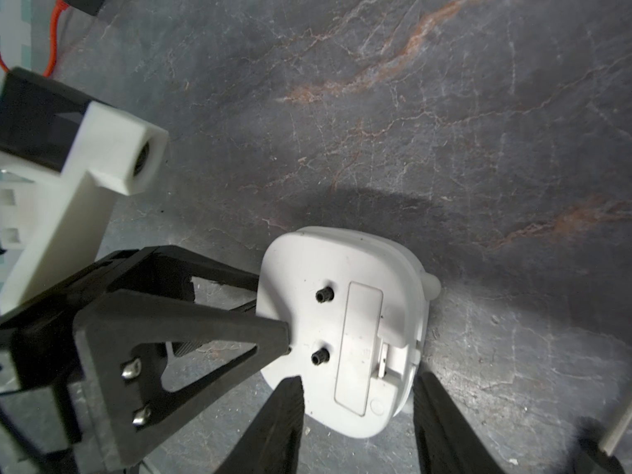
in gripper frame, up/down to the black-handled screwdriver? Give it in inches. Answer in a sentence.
In the tool frame, the up-or-down offset from the tool line to the black-handled screwdriver is 1.5 inches down.
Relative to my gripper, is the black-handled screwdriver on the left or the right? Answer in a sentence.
The black-handled screwdriver is positioned to the gripper's right.
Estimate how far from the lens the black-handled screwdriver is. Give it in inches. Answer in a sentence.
Relative to the camera, the black-handled screwdriver sits at a depth of 4.3 inches.
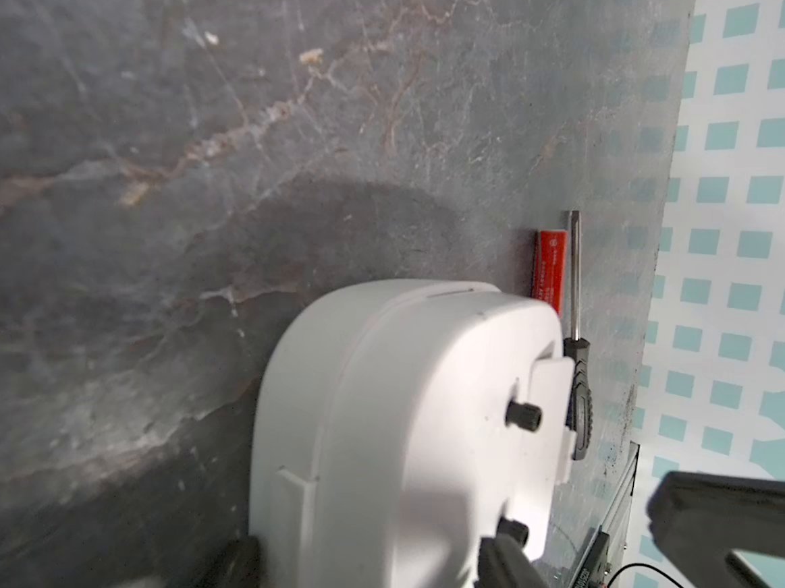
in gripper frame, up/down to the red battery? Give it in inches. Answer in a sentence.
In the tool frame, the up-or-down offset from the tool line to the red battery is 0.8 inches up.
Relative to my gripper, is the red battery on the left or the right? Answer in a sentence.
The red battery is positioned to the gripper's right.
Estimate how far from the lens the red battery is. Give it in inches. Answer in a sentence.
Relative to the camera, the red battery sits at a depth of 8.2 inches.
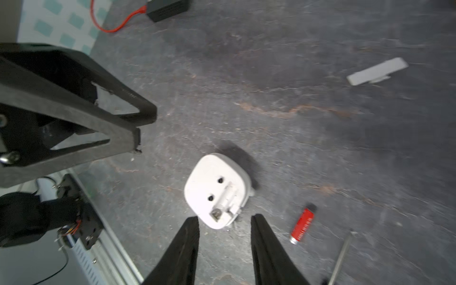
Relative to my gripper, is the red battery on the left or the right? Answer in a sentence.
The red battery is positioned to the gripper's right.
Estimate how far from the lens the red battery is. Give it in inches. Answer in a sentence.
Relative to the camera, the red battery sits at a depth of 8.5 inches.
